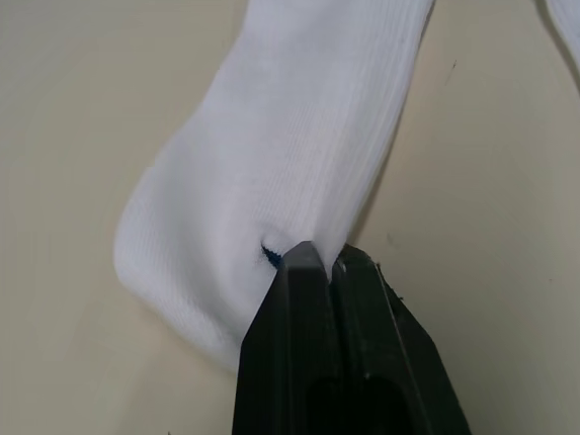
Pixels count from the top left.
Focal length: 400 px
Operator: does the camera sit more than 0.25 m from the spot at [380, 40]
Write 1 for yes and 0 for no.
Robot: 0
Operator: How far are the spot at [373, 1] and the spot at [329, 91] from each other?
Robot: That's roughly 0.034 m.
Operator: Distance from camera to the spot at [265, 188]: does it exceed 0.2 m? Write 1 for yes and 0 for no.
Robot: 0
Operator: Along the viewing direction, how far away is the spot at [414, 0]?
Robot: Its depth is about 0.119 m.
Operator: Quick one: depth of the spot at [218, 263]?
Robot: The depth is 0.104 m.
